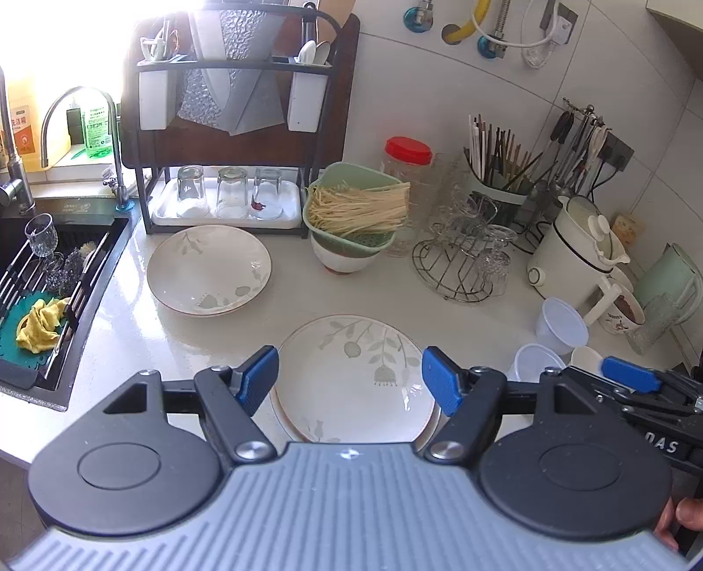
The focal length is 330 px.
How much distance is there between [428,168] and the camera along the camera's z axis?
0.570 m

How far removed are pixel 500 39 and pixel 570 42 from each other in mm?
217

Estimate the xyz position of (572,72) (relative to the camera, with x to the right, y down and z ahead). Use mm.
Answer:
(510, -472, 521)

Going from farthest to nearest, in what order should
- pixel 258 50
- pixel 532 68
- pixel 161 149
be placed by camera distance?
1. pixel 532 68
2. pixel 161 149
3. pixel 258 50

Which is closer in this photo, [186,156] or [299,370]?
[299,370]

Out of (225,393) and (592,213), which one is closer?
(225,393)

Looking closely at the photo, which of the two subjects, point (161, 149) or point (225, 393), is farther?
point (161, 149)

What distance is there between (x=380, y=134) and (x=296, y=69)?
274 mm

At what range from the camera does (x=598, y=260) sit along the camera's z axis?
1.623 feet

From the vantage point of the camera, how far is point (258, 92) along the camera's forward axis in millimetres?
394

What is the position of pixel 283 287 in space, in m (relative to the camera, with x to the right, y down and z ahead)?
(-0.099, 0.015, 0.476)

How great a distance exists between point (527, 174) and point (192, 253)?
0.731 metres

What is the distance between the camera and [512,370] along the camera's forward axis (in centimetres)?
41.5

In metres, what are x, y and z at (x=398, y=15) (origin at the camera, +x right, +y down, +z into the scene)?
(0.084, -0.461, 0.441)

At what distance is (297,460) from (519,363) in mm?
464

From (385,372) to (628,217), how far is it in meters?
1.067

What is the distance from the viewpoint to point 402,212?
0.433m

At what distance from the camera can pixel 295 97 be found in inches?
15.82

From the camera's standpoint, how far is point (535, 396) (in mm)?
85

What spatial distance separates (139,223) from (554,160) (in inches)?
35.21

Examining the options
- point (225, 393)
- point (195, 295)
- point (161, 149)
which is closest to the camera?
point (225, 393)

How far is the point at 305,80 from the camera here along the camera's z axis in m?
0.384

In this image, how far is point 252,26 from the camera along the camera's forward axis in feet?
1.020
